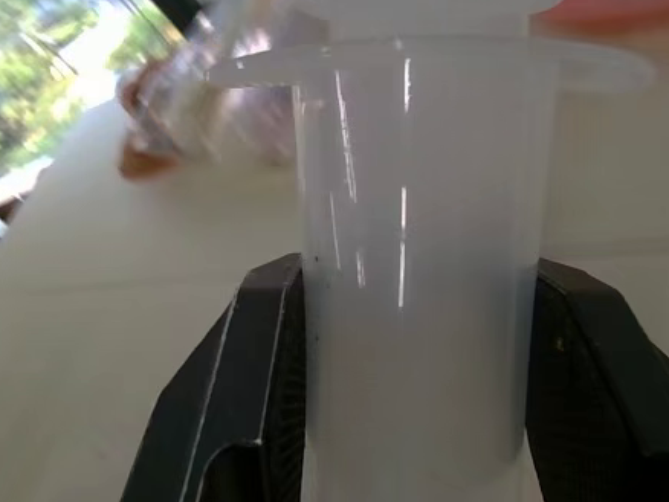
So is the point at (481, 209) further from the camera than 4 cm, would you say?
yes
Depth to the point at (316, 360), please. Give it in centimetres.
8.7
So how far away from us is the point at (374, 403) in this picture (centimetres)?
8.3
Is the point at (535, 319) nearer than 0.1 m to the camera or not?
yes
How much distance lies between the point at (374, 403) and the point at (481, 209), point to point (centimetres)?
3.0
